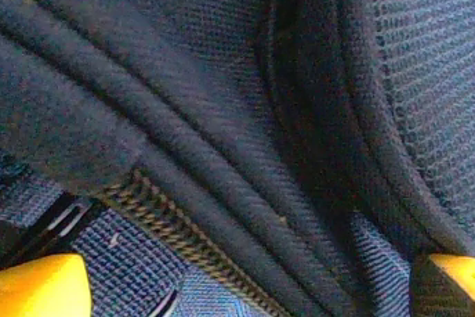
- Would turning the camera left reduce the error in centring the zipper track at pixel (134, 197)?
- yes
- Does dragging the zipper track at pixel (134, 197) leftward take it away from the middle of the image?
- yes
